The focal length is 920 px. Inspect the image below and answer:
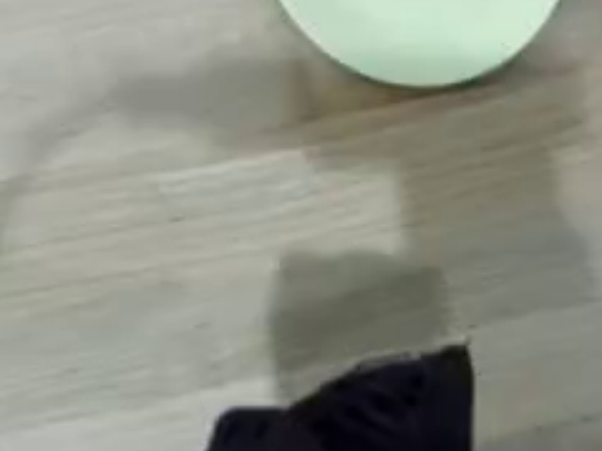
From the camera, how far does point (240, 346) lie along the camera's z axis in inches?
14.16

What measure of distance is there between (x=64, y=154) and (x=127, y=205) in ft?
0.091

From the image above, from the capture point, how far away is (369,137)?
35.3 cm

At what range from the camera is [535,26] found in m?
0.341

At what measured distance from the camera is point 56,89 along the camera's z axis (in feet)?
1.169

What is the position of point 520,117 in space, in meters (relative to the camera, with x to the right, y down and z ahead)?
(0.085, -0.042, 0.351)

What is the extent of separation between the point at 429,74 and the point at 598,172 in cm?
7.7

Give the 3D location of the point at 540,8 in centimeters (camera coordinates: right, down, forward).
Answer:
(9.0, -8.1, 34.1)

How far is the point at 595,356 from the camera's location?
1.166 feet

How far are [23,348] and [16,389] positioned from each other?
0.051 feet

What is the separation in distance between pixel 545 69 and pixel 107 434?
21.8 cm

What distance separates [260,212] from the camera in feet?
1.169

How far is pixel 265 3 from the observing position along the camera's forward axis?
35.2cm

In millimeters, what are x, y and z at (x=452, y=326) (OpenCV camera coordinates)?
(60, 40, 356)

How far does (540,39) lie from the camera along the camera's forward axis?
34.9 centimetres

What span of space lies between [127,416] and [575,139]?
7.99 inches

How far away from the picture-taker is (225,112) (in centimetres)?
35.5

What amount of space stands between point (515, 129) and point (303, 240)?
0.302 feet
